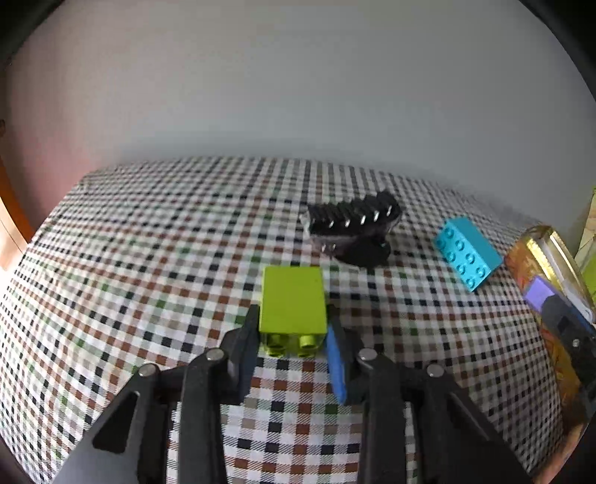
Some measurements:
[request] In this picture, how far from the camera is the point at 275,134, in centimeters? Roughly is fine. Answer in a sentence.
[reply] Relative to the camera, the point at 275,134 sits at a depth of 27 cm.
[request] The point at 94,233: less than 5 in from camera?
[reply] No
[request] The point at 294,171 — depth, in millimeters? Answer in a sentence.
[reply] Along the camera's viewing axis, the point at 294,171 is 250 mm out.
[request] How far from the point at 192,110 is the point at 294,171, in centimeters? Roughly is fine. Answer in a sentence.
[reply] The real-world distance between the point at 294,171 and the point at 192,110 is approximately 17 cm.
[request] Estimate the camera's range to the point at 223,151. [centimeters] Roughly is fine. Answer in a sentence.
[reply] The range from the camera to the point at 223,151 is 29 cm.
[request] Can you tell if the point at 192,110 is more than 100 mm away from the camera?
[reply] Yes
